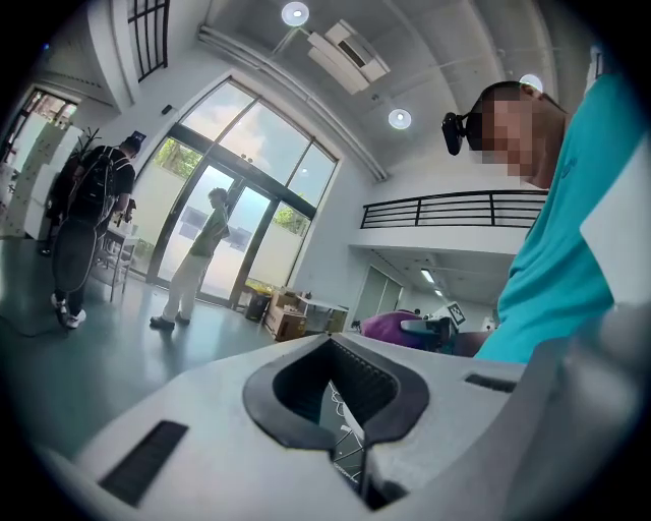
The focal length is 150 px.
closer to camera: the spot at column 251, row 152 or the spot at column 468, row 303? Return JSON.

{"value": "spot at column 251, row 152"}

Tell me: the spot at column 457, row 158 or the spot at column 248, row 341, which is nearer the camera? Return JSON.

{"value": "spot at column 248, row 341"}

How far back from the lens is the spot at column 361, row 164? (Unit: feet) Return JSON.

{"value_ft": 13.7}

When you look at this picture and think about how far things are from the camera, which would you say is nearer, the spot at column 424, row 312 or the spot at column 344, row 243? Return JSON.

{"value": "spot at column 344, row 243"}

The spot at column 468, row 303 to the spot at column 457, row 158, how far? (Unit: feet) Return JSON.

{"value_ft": 18.0}

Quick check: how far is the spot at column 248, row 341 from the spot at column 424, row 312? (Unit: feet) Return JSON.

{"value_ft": 22.7}

